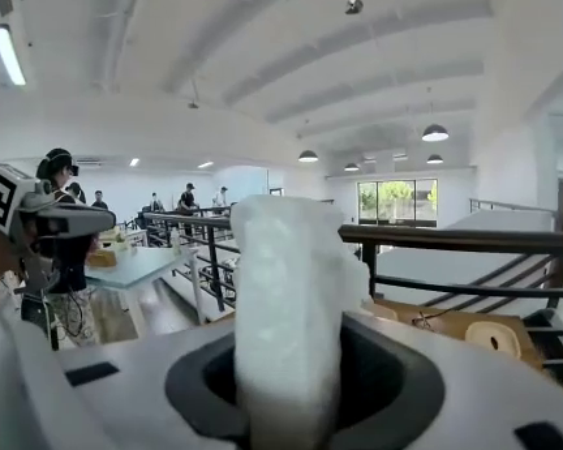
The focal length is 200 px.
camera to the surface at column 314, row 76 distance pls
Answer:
343.9 centimeters
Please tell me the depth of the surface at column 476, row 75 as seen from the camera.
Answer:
202.0 centimeters
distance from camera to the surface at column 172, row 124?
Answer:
433.5 centimeters
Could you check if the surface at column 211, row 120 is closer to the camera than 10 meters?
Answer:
Yes
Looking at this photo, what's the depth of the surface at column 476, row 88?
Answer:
247.6 centimeters
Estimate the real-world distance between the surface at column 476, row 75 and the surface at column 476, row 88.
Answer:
77.8 centimeters
